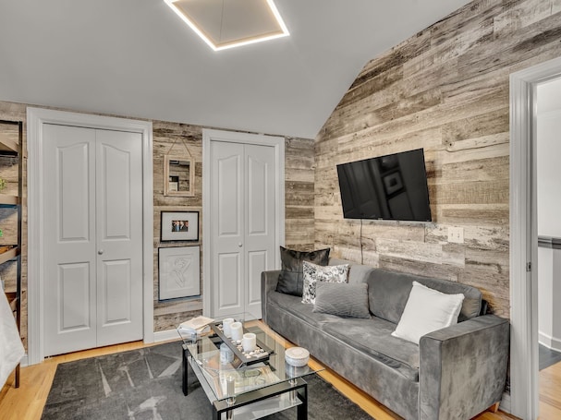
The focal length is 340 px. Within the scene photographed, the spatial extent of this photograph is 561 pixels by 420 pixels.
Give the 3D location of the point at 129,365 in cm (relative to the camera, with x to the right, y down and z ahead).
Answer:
(-128, 132, 288)

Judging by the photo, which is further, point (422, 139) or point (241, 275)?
point (241, 275)

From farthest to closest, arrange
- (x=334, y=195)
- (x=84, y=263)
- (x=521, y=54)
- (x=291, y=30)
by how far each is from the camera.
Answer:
(x=334, y=195)
(x=84, y=263)
(x=291, y=30)
(x=521, y=54)

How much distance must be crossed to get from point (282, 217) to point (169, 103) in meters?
1.77

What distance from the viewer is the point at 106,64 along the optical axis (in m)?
2.72

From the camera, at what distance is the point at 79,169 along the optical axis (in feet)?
10.4

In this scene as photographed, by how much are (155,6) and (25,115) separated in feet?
5.28

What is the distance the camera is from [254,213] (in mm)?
3981

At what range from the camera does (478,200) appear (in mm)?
2383

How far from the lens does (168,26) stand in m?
2.46

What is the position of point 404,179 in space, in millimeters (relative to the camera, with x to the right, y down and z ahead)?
(1010, -249, 2781)

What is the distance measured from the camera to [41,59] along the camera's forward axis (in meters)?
2.58

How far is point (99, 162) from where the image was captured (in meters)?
3.24

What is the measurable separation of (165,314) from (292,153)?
2.31 metres

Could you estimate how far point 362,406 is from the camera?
2272mm

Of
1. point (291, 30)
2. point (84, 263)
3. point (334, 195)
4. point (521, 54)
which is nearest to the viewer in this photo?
point (521, 54)

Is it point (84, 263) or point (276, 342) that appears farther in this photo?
point (84, 263)

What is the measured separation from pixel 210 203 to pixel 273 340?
1.76 m

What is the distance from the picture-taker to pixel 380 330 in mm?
2476

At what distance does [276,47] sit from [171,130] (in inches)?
54.1

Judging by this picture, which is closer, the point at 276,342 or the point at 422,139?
the point at 276,342

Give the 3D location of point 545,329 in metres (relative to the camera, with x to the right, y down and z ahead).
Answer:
(2.50, 1.12, 3.22)

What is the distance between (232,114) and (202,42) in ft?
3.19
